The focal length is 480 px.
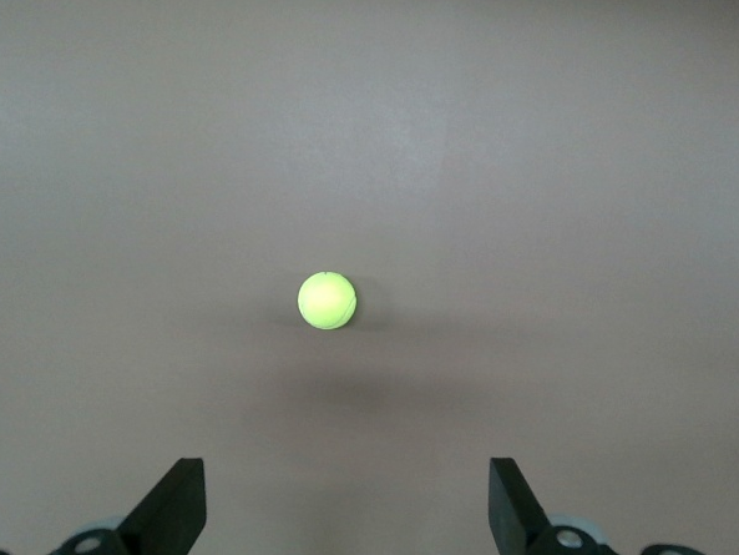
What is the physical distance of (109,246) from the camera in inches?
23.14

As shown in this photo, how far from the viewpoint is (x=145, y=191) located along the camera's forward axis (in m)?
0.577

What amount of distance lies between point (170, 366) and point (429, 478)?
354 millimetres

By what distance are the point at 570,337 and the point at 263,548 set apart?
476 millimetres

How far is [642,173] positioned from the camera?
1.779ft

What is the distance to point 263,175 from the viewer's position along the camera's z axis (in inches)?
22.32

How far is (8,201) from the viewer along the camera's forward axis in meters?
0.587

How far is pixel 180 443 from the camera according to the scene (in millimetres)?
614

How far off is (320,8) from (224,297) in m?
0.349

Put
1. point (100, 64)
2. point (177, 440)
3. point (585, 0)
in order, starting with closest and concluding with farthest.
point (585, 0) → point (100, 64) → point (177, 440)

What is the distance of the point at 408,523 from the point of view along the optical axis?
61.2 cm

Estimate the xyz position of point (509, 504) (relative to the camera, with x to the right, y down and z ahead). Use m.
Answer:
(0.036, 0.058, 0.122)

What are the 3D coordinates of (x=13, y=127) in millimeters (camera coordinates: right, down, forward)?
(-420, -176, 576)

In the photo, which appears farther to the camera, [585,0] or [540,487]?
[540,487]

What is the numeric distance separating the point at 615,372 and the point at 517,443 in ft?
0.479

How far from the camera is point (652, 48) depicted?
0.525 metres

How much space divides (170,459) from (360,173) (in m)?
0.433

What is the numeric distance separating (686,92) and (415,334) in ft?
1.338

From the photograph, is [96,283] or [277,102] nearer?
[277,102]

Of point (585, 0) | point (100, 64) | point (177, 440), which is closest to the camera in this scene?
point (585, 0)

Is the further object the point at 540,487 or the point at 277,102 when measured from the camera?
the point at 540,487

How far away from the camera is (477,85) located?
54.0 cm

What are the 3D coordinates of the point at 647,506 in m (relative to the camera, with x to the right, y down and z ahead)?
(0.349, 0.288, 0.591)
